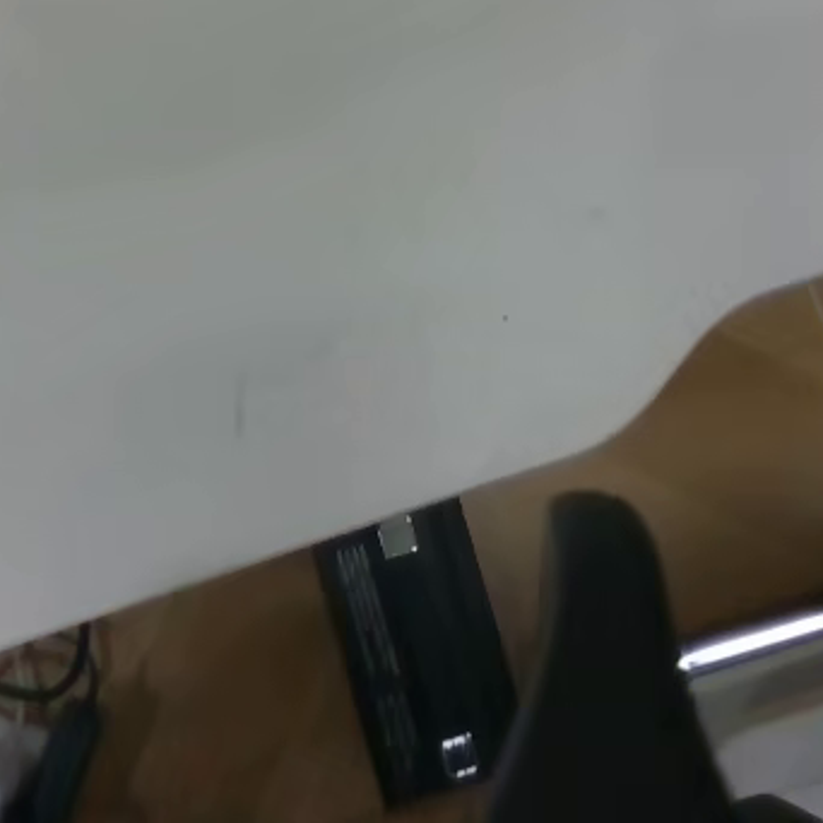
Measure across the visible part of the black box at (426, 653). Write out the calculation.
True size ≈ 10.9 cm
Endpoints: (347, 677), (499, 632)
Apparent size = √((499 - 347)² + (677 - 632)²) = 159 px
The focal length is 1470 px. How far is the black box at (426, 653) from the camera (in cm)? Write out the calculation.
Distance = focal length × true size / apparent size = 1470 × 10.9 / 159 = 100.8 cm
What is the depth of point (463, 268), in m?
0.400
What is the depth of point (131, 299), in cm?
39.9
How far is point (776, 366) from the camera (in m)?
1.129
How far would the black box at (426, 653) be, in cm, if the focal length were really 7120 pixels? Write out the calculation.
Distance = focal length × true size / apparent size = 7120 × 10.9 / 159 = 488.1 cm
